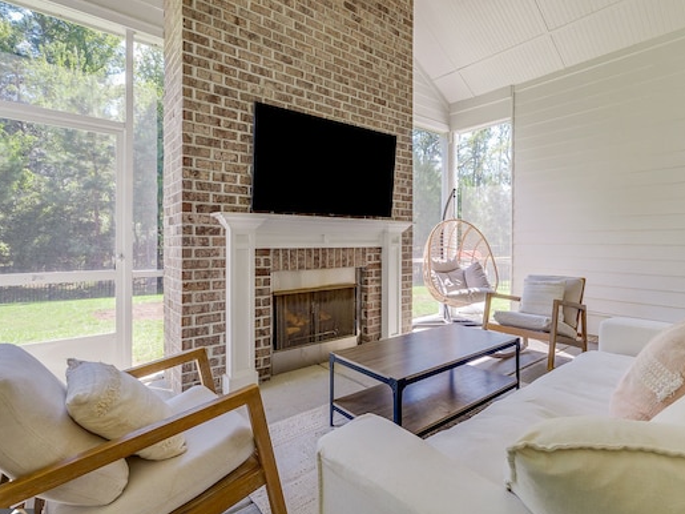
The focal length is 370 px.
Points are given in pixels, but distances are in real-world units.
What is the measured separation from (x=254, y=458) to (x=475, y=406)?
1213 millimetres

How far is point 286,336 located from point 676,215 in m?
3.82

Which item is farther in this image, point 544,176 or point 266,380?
point 544,176

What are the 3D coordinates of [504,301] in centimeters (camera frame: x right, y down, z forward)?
(220, 60, 483)

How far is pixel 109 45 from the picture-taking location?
3089 mm

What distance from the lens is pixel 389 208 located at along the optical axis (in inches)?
142

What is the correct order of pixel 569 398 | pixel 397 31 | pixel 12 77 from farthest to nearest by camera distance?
pixel 397 31 > pixel 12 77 > pixel 569 398

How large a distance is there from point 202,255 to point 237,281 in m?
0.30

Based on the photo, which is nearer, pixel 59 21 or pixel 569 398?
pixel 569 398

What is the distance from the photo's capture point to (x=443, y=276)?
15.0ft

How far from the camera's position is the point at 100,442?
3.81 feet

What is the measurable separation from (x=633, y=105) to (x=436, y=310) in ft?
11.2

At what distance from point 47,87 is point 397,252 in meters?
3.02

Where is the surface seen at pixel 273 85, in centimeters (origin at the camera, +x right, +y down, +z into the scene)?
(-53, -135, 298)

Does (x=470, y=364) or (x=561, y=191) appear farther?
(x=561, y=191)

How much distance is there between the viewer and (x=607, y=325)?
220 centimetres

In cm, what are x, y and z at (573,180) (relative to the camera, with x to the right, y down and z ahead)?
(265, -87, 401)

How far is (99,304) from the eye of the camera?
3071 mm

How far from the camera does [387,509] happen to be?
811 millimetres

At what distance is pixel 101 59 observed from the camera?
3.05 meters

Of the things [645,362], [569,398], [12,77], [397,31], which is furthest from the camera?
[397,31]

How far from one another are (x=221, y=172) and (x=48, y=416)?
201 centimetres

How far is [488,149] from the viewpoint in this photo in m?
5.08
